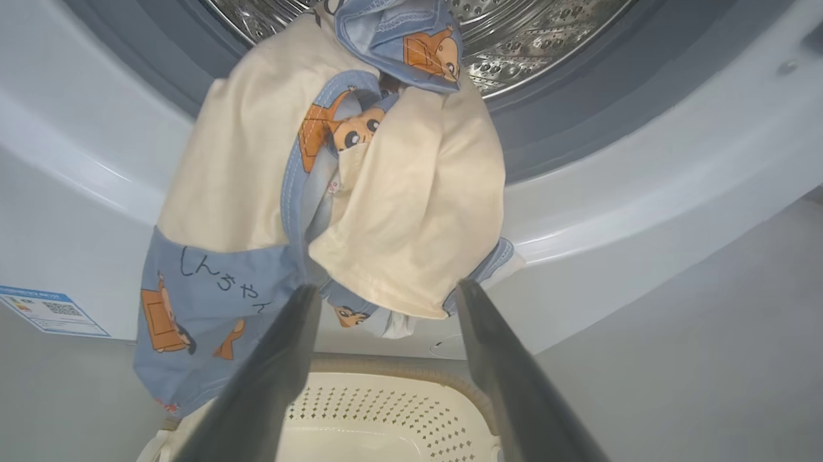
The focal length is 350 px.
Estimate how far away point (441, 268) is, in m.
0.220
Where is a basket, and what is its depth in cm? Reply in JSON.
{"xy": [385, 421], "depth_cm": 36.6}
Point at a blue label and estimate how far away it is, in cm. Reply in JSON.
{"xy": [46, 309], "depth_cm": 29.6}
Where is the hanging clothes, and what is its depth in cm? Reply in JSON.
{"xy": [385, 193], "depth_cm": 18.6}
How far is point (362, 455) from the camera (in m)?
0.357
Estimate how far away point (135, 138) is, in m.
0.183
